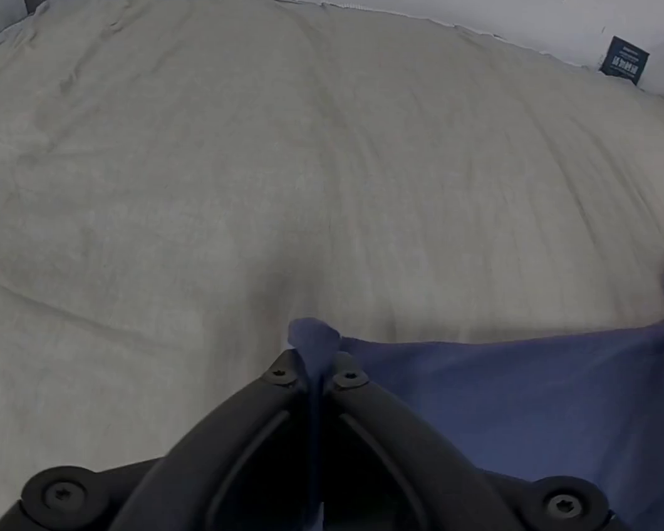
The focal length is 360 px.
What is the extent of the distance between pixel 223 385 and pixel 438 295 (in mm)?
163

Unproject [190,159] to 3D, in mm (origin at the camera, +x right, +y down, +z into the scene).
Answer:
(-134, -96, 305)

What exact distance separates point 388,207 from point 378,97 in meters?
0.18

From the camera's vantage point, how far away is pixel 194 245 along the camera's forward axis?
259 mm

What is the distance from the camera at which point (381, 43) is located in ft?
1.67

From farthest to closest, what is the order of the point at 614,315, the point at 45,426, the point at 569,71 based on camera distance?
1. the point at 569,71
2. the point at 614,315
3. the point at 45,426

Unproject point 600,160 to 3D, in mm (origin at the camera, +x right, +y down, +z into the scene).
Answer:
(383, -128, 396)

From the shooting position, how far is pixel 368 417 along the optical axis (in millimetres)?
78

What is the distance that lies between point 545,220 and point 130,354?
378mm

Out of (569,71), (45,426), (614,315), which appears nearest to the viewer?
(45,426)

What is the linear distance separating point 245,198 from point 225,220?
28 millimetres

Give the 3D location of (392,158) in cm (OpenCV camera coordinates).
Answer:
(6.1, -10.5, 33.8)

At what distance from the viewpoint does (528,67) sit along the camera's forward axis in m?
0.54

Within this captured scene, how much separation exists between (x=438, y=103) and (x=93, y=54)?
53.9 cm

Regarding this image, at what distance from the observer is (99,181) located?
278 millimetres

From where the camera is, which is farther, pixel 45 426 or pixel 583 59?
pixel 583 59

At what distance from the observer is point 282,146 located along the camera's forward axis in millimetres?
328

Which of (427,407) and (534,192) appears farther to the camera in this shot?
(534,192)

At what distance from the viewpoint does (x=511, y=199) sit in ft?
1.08

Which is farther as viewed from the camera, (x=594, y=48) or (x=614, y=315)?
(x=594, y=48)

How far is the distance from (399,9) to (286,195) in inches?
27.89

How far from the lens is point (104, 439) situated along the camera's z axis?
178mm

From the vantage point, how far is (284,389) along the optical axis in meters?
0.09
